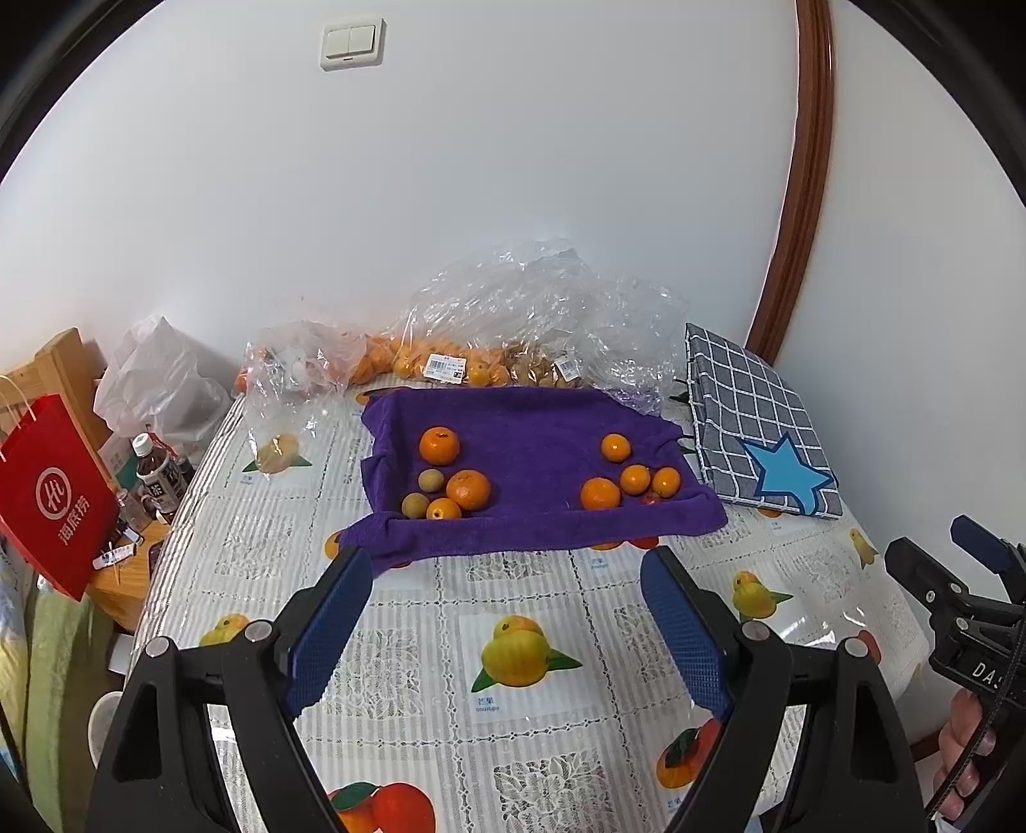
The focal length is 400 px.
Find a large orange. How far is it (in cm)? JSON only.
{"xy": [468, 487], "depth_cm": 36.9}
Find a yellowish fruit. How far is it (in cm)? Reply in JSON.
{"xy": [415, 504], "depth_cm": 35.5}
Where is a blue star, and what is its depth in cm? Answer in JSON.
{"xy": [782, 473], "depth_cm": 44.2}
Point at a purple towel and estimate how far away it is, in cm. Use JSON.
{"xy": [536, 441], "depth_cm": 47.3}
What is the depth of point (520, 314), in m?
0.564
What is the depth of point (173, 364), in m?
0.431
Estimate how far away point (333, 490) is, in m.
0.384
